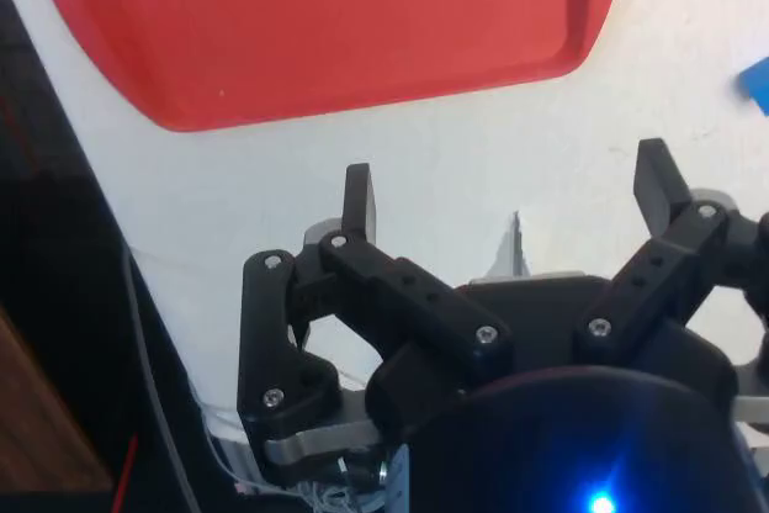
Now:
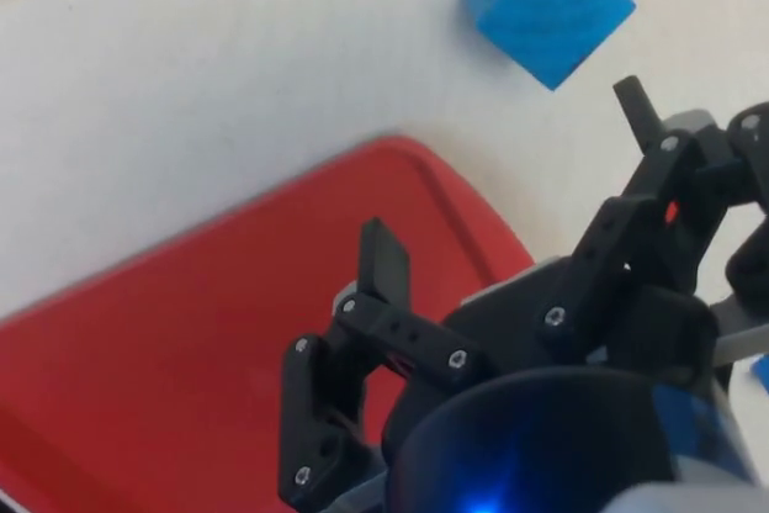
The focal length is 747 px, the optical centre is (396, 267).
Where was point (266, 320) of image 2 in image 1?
out of view
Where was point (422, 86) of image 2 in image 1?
out of view
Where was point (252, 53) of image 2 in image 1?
out of view
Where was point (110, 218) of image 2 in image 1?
out of view
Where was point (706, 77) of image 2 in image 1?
out of view
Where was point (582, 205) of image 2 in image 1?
out of view
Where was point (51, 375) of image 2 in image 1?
out of view
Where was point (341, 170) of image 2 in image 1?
out of view
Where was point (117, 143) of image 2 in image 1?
out of view
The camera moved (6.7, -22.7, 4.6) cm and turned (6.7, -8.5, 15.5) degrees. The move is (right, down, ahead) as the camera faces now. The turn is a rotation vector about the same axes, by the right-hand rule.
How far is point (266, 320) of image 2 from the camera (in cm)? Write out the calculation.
Same point in image 1: out of view, so can't triangulate
Estimated depth ~ 46.6 cm
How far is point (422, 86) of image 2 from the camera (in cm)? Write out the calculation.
Same point in image 1: out of view, so can't triangulate
Estimated depth ~ 38.1 cm
